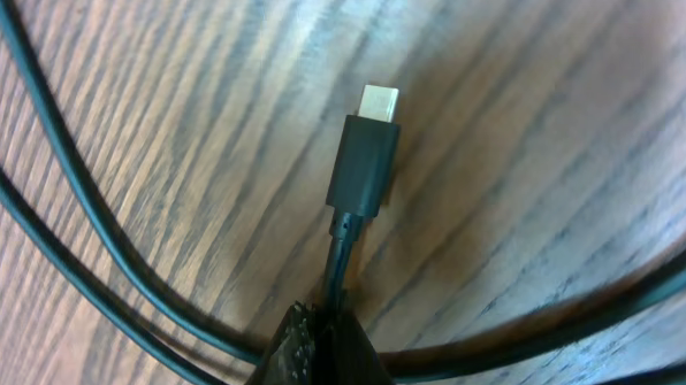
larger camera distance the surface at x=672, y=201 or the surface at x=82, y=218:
surface at x=82, y=218
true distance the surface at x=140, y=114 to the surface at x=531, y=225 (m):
0.102
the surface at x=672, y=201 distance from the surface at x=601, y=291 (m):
0.024
